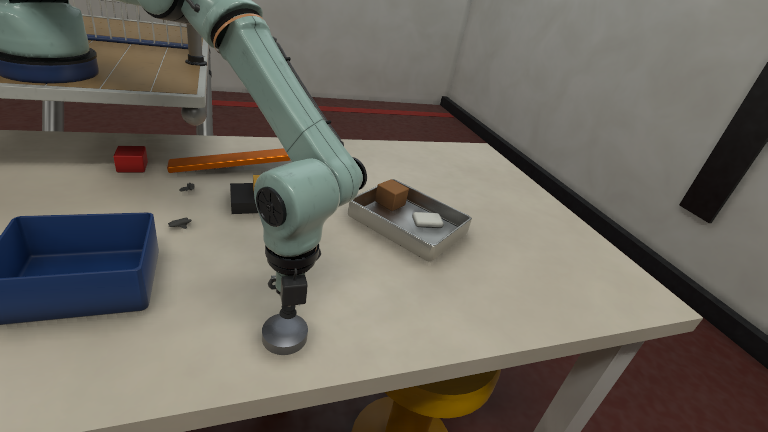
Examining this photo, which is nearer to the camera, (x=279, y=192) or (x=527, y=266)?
(x=279, y=192)

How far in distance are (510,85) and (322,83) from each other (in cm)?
177.2

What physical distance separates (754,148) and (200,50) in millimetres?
2366

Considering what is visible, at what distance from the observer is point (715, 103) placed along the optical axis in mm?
2113

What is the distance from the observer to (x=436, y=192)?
3.834 feet

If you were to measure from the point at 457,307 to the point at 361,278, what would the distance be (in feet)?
0.623

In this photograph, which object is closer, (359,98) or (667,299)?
(667,299)

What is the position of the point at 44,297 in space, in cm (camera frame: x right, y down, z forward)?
(-48.0, 11.5, 59.1)

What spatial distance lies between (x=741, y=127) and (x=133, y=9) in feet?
13.447

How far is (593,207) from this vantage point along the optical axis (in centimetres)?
279.2

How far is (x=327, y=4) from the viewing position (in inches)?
146.87

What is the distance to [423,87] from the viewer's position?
14.638 ft

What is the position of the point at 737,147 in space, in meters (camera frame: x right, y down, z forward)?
(1.700, -0.330, 2.012)

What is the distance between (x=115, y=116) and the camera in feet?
9.900

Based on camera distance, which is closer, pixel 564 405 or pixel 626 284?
pixel 626 284

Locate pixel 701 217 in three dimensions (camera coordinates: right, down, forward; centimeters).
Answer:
(165.2, 0.8, 217.7)

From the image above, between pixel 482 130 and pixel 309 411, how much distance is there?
3129mm

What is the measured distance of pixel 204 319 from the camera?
664 mm

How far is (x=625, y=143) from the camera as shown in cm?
259.6

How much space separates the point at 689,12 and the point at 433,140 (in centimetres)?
191.4

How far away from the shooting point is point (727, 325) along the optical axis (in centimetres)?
202.8

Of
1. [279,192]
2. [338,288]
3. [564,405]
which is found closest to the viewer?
[279,192]

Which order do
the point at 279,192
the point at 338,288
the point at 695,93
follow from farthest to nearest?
the point at 695,93, the point at 338,288, the point at 279,192
